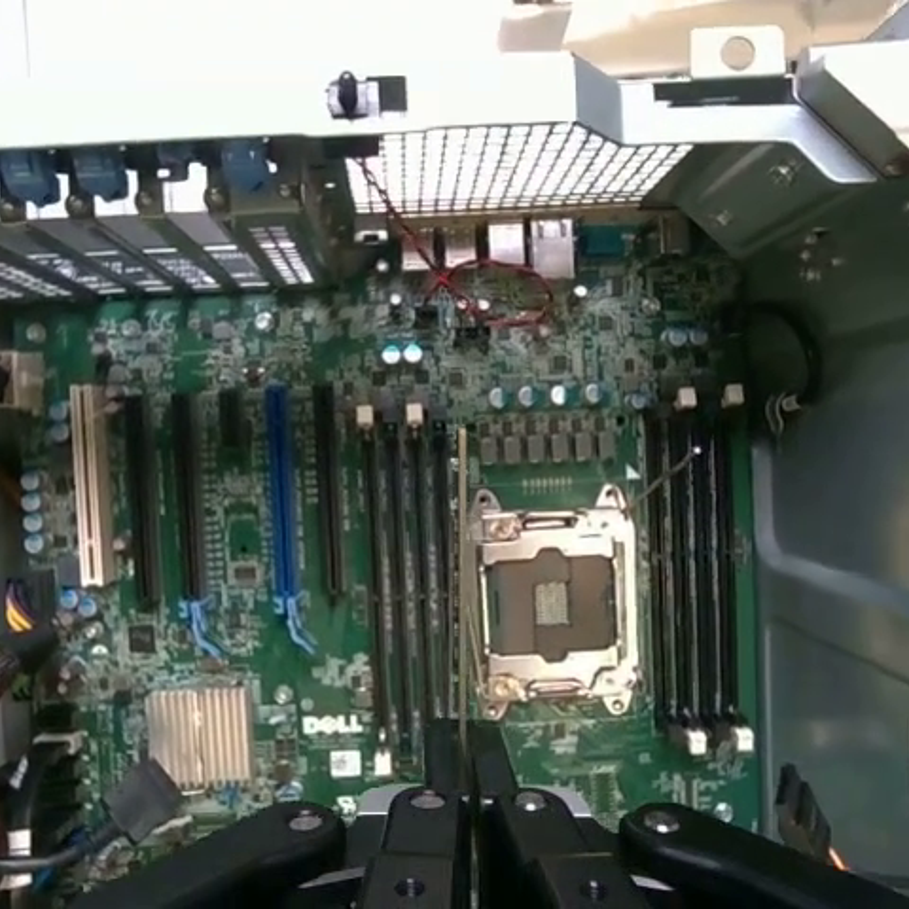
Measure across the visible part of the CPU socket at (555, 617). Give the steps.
True span ~ 8.2 cm
Endpoints: (553, 512), (558, 697)
Span in the image = sqrt((558 - 553)**2 + (697 - 512)**2) = 185 px
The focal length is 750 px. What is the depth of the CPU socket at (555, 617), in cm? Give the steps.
Distance from the camera = focal length * true span / span in the image = 750 * 8.2 / 185 = 33.2 cm
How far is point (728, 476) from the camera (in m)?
0.329
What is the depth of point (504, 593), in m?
0.331
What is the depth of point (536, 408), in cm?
33.1
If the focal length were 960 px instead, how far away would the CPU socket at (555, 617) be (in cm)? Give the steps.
Distance from the camera = focal length * true span / span in the image = 960 * 8.2 / 185 = 42.6 cm
